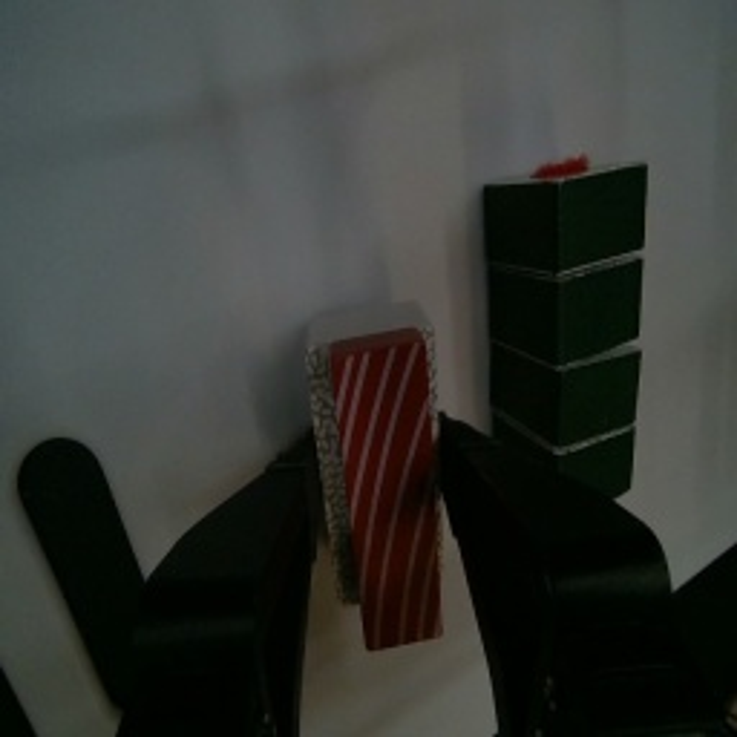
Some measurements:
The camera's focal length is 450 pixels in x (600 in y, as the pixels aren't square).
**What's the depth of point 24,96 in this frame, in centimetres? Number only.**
11.7

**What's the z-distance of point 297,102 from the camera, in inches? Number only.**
5.5

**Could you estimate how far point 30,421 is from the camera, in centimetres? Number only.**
13.1

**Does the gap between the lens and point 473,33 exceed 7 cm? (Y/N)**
Y

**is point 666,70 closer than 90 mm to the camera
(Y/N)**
N

